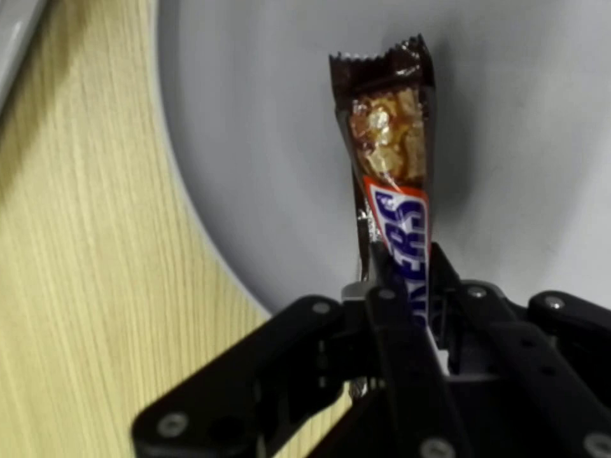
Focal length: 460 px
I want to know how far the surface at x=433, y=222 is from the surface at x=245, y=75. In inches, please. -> It's about 3.6 in.
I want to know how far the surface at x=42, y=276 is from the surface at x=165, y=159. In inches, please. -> It's about 3.5 in.
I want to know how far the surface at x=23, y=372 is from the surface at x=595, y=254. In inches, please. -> It's about 10.9 in.
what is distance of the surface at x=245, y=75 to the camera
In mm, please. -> I'd estimate 169 mm.
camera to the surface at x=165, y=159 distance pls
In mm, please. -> The camera is 192 mm from the surface at x=165, y=159.
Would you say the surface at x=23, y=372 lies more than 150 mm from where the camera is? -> yes
